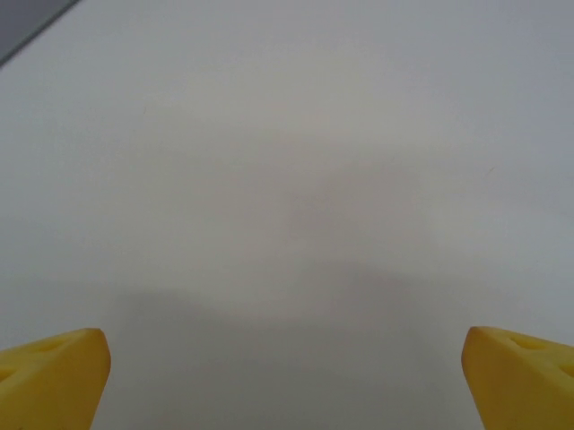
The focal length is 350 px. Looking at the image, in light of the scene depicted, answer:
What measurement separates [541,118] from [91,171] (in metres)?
0.244

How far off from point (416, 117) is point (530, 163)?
0.061 m

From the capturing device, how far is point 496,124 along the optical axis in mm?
192

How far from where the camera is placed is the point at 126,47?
0.240 metres

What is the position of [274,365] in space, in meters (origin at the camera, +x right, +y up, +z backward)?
(-0.003, -0.053, -0.123)

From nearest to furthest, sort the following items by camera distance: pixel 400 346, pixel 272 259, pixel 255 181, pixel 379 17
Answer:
1. pixel 400 346
2. pixel 272 259
3. pixel 255 181
4. pixel 379 17

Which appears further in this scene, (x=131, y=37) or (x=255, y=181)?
(x=131, y=37)

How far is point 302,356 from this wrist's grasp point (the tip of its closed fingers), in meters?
0.036

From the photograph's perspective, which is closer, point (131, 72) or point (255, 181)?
point (255, 181)

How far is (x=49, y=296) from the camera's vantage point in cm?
13.8

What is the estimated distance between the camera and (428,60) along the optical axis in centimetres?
22.8

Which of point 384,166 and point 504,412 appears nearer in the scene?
point 504,412

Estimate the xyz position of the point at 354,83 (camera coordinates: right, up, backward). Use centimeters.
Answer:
(4.3, 8.0, -21.4)

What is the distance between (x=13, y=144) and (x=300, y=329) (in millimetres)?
180

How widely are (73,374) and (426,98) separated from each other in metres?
0.211

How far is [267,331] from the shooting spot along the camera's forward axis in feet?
0.427

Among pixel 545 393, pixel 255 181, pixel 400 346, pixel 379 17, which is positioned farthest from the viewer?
pixel 379 17

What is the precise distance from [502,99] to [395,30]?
9.1 centimetres

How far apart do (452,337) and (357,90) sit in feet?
0.479

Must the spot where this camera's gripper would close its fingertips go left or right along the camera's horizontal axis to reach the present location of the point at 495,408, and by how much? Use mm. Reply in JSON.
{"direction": "right", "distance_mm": 47}

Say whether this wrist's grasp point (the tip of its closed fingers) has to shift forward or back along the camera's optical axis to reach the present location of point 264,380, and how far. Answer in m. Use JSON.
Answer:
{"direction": "forward", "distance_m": 0.028}

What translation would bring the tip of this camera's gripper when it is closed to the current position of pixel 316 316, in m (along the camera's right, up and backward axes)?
(0.010, -0.004, -0.040)

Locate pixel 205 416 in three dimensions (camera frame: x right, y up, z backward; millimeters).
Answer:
(-26, -66, -115)

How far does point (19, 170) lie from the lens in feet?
0.578

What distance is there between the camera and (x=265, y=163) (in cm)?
17.8

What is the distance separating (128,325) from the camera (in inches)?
5.19

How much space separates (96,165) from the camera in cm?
17.8
